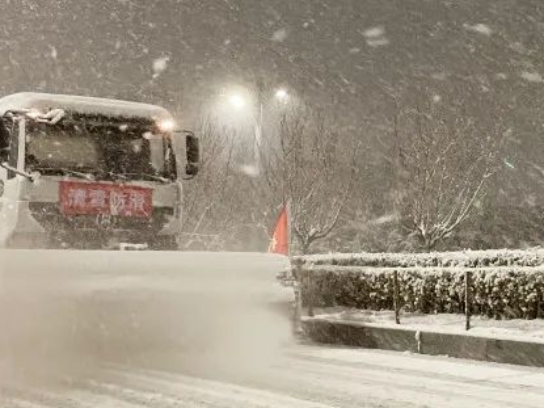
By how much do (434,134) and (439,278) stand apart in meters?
19.0

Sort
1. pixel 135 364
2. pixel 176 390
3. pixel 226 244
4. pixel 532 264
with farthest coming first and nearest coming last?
pixel 226 244, pixel 532 264, pixel 135 364, pixel 176 390

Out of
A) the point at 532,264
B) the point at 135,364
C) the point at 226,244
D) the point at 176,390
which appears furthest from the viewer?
the point at 226,244

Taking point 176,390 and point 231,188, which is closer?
point 176,390

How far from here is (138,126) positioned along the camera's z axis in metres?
13.5

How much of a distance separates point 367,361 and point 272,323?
1.24 m

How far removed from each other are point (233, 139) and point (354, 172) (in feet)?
17.7

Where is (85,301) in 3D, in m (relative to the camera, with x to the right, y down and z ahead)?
(-1.95, 1.01, 11.02)

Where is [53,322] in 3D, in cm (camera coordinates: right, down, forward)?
(-225, 121, 1082)

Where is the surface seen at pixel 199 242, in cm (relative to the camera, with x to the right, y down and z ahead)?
(-235, 123, 3397)

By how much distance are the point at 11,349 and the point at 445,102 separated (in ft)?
88.4

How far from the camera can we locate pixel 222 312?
12.0 m

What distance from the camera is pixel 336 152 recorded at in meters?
37.1

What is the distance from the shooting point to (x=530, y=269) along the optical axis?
13.8 metres

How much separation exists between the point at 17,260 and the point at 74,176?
6.35 ft

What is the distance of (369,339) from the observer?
14.5m

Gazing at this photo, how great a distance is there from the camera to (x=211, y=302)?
11.9 meters

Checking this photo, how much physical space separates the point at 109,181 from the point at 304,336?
4.39m

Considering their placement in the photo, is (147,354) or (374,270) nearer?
(147,354)

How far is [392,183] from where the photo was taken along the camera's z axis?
4145cm

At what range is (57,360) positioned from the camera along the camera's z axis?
10.8 meters

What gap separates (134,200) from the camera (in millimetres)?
12891

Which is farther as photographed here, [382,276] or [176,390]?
[382,276]
